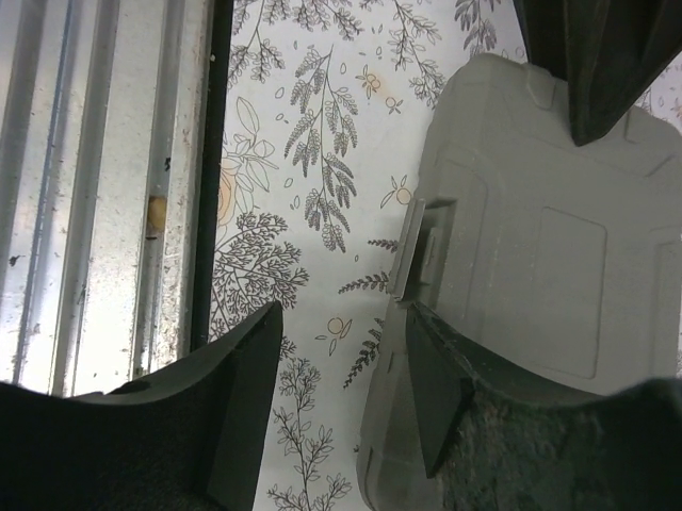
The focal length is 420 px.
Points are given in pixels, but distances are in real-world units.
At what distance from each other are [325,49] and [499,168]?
0.376ft

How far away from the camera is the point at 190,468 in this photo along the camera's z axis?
65mm

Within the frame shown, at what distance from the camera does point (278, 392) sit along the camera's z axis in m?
0.183

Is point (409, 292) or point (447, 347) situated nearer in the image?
point (447, 347)

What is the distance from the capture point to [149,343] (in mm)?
176

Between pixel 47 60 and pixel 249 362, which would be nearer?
pixel 249 362

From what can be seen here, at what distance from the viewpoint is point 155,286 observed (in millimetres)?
181

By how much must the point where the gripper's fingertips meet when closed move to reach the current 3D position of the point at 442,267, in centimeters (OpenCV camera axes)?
(3.7, -1.6, 0.7)

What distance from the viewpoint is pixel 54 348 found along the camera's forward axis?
0.553ft

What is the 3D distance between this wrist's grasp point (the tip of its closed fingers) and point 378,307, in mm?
52

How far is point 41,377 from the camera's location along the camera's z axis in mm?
165

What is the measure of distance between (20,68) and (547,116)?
234 mm

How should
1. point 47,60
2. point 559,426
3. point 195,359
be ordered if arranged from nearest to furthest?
point 559,426, point 195,359, point 47,60

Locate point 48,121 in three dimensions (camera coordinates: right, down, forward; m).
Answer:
(-0.132, -0.062, 0.183)

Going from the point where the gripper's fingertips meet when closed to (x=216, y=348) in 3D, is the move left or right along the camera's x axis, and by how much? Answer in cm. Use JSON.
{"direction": "left", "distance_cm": 3.0}

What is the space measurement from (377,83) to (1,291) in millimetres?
197

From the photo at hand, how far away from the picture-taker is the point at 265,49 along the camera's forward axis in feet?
0.693

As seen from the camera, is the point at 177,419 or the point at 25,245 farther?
the point at 25,245

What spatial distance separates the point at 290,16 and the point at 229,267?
0.137 metres

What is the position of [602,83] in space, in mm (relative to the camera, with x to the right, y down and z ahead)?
(96, -66, 153)

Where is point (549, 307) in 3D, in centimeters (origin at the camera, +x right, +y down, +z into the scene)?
(8.0, 1.8, 16.2)

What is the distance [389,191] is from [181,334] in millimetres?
118

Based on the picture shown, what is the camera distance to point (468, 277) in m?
0.157

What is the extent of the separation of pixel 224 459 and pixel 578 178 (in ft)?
0.563

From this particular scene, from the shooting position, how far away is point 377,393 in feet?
0.532

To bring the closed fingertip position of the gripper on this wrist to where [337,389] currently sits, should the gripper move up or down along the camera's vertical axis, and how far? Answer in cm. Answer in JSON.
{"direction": "down", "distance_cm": 3.9}

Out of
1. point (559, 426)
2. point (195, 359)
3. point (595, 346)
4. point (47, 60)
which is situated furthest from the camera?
point (47, 60)
